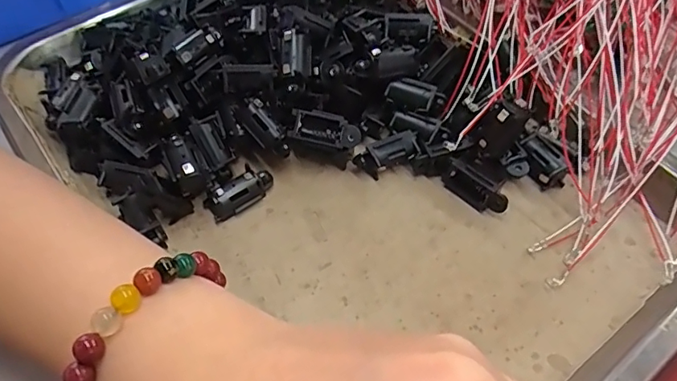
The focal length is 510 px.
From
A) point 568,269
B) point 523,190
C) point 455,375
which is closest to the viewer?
point 455,375

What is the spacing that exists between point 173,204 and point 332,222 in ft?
0.263

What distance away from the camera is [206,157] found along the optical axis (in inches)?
10.38

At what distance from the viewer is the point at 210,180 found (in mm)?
256

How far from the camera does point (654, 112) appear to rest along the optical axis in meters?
0.261

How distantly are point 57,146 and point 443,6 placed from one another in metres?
0.245

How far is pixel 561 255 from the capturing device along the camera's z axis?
0.251 metres

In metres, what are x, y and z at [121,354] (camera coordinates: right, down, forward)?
(-0.060, 0.045, 0.141)

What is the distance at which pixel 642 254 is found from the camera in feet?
0.831

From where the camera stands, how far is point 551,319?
0.772 feet

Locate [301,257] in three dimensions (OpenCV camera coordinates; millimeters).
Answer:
(-18, 33, 252)

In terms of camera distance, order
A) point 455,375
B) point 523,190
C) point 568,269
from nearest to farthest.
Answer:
1. point 455,375
2. point 568,269
3. point 523,190

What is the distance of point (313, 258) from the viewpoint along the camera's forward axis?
0.825 feet

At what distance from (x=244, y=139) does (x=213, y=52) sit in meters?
0.052

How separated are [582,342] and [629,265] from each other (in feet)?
0.166

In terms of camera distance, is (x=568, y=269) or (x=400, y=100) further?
(x=400, y=100)

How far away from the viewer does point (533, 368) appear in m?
0.225

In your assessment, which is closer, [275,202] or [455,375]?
[455,375]

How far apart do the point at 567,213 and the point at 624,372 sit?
87mm

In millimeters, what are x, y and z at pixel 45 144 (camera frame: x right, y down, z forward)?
(-154, -24, 269)

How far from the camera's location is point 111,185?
0.259m

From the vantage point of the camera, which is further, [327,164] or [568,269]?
[327,164]

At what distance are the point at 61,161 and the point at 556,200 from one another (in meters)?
0.261
